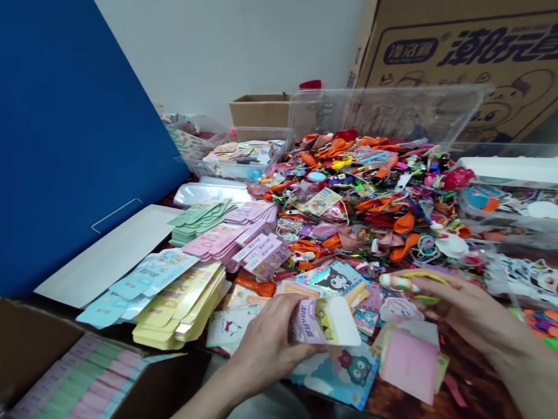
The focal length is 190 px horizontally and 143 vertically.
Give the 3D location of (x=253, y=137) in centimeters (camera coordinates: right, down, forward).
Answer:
(-13.0, -47.1, 91.2)

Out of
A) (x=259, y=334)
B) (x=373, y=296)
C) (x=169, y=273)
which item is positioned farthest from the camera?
(x=373, y=296)

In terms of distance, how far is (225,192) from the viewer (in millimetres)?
586

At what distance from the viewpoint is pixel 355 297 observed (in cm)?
35.1

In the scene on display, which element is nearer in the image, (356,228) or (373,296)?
(373,296)

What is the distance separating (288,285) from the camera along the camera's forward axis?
0.36m

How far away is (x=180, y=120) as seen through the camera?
1.00 meters

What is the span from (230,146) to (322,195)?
1.731 ft

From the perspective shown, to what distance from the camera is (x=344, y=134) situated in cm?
57.9

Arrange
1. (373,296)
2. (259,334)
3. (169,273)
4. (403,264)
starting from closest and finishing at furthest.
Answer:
(259,334)
(169,273)
(373,296)
(403,264)

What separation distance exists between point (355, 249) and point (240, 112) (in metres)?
0.87

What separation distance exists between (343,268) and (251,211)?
0.27 m

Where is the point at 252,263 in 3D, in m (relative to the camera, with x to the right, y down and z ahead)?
(-0.049, 0.132, 0.341)

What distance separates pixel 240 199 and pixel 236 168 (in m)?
0.14

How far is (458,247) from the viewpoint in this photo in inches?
16.54

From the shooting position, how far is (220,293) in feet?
1.17

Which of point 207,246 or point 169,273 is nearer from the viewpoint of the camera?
point 169,273

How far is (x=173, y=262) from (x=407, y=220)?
482 millimetres

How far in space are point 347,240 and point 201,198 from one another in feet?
1.48

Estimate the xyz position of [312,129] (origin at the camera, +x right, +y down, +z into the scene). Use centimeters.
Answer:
(12.3, -40.1, 72.2)

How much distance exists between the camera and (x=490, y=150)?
66.3 cm

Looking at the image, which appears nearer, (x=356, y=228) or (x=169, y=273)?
(x=169, y=273)

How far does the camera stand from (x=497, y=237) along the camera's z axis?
449 millimetres
